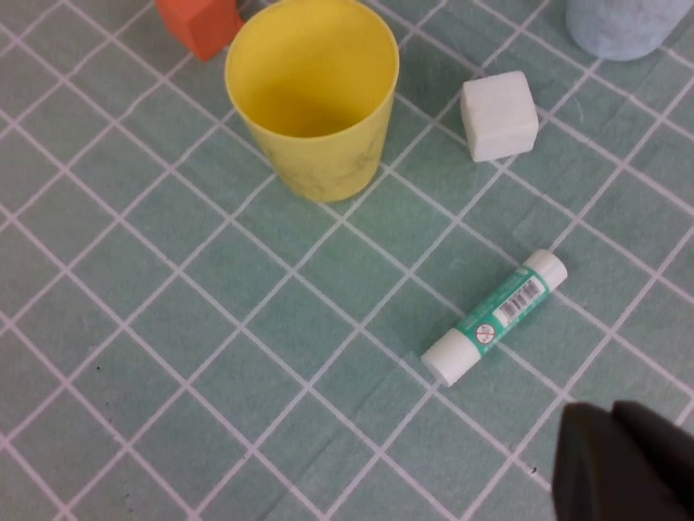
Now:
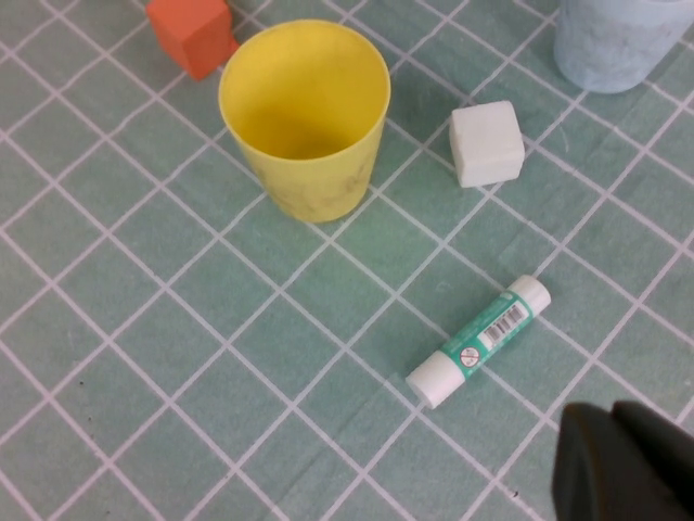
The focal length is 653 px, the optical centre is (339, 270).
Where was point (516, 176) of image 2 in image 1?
[530, 148]
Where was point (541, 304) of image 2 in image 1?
[557, 279]
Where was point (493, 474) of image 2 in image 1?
[511, 451]
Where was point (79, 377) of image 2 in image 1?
[96, 362]
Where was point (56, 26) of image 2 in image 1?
[62, 11]
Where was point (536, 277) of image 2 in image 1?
[552, 251]
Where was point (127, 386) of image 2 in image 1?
[143, 370]
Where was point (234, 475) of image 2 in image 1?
[252, 456]
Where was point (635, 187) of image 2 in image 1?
[653, 156]
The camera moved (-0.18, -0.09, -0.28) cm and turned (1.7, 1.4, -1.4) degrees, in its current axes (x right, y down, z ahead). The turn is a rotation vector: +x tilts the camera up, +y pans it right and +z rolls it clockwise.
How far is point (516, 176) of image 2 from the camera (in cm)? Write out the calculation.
In image 1: (530, 148)
Lens distortion: small
Without the rotation = (530, 148) rotated by (-1.7, -1.4, 1.4) degrees = (515, 173)
Shift in y = 173 - 176 = -3 px, too small to triangulate
Estimated depth ≈ 37.2 cm
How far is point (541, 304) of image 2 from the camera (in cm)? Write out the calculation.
In image 1: (557, 279)
Lens distortion: small
Without the rotation = (557, 279) rotated by (-1.7, -1.4, 1.4) degrees = (539, 303)
Shift in x = 539 - 541 = -2 px, too small to triangulate
Estimated depth ≈ 33.2 cm
